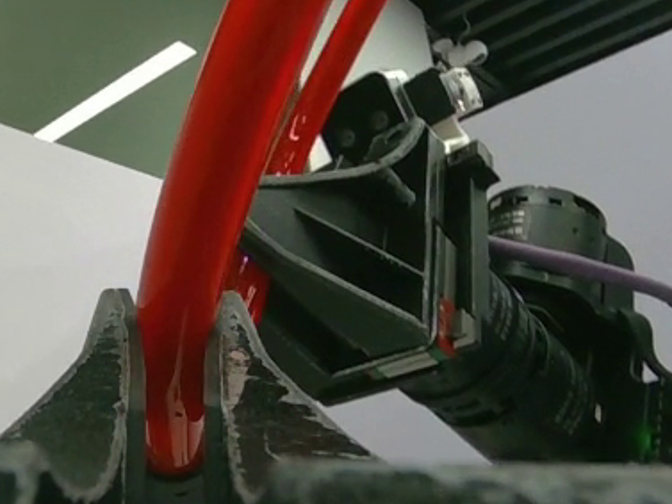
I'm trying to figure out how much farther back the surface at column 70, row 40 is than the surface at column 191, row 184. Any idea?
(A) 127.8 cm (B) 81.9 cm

(A)

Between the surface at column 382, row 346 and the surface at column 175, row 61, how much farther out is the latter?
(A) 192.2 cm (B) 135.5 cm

(B)

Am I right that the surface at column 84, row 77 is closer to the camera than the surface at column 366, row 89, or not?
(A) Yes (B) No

(B)

